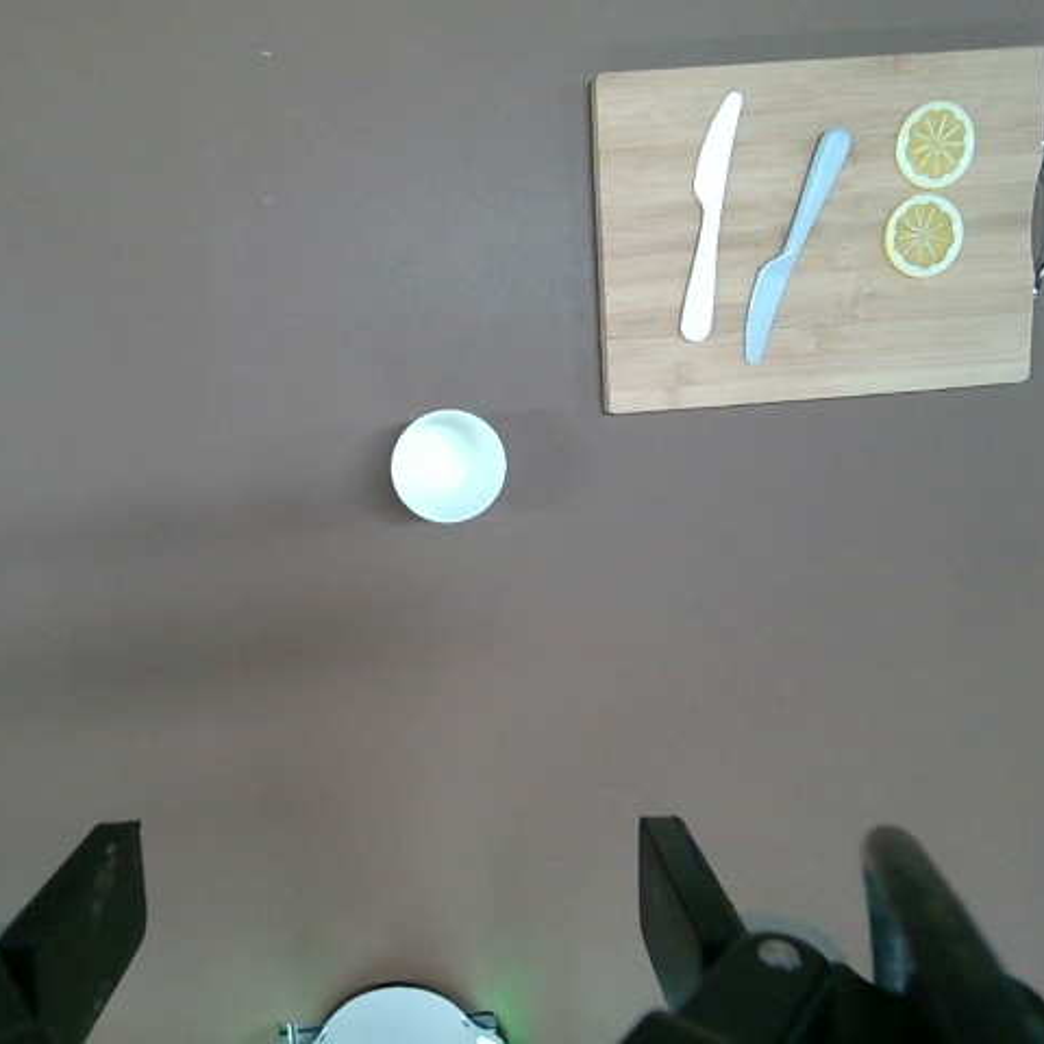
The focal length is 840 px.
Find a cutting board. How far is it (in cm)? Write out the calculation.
Location: (864, 327)
Edges: (599, 243), (1031, 217)
Size in the image = sqrt((1031 - 599)**2 + (243 - 217)**2) = 433 px
Real size ~ 32.7 cm
Depth = focal length * real size / size in the image = 840 * 32.7 / 433 = 63.4 cm
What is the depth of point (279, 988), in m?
0.71
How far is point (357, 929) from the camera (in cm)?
70.9
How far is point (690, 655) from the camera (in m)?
0.68
